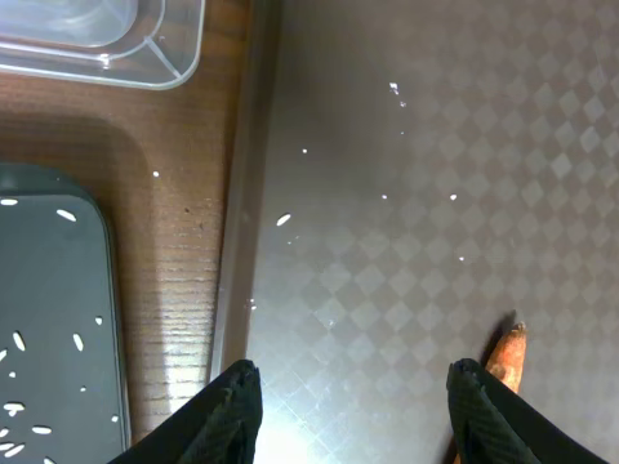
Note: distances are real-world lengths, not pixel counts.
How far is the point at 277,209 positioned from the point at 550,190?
153 mm

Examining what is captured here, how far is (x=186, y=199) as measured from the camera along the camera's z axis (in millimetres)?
189

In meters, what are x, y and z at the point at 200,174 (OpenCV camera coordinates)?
(-0.047, -0.025, 0.190)

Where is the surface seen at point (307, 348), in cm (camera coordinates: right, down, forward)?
(-0.1, 5.6, 20.3)

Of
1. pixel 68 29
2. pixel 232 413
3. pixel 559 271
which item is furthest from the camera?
pixel 559 271

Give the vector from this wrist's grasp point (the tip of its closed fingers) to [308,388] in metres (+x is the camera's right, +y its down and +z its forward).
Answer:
(-0.009, 0.042, 0.109)

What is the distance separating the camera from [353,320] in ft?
0.677

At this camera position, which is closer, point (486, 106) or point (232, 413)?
point (232, 413)

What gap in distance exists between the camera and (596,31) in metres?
0.223

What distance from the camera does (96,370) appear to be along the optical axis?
185 mm

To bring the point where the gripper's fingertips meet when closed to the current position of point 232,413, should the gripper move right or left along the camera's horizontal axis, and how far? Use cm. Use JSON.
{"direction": "left", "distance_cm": 2.2}

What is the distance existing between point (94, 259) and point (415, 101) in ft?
0.533

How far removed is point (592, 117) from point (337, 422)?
0.725ft

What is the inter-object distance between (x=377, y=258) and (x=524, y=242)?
0.088 meters

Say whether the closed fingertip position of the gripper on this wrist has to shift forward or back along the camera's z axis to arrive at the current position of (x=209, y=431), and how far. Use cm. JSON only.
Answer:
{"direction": "back", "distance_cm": 2.9}

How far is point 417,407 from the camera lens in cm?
21.7

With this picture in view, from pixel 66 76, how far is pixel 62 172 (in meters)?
0.038

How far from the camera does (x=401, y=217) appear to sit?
207 millimetres

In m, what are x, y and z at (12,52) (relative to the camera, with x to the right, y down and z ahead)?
(-0.113, -0.069, 0.171)

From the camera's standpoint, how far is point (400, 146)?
0.671ft

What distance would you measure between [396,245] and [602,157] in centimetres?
14.0

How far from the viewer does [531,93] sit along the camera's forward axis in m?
0.217

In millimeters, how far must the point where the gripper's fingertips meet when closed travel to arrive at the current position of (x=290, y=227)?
109

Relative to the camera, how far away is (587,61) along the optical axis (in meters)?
0.223

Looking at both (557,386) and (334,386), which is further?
(557,386)

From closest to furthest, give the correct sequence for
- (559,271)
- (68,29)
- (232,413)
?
(232,413)
(68,29)
(559,271)

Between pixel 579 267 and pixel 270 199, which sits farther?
pixel 579 267
